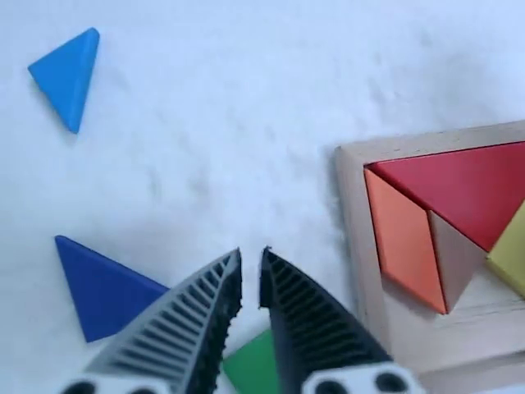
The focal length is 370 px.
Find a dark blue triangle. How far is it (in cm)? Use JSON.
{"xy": [102, 287], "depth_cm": 15.7}
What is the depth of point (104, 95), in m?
0.169
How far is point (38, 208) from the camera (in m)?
0.164
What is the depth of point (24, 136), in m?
0.165
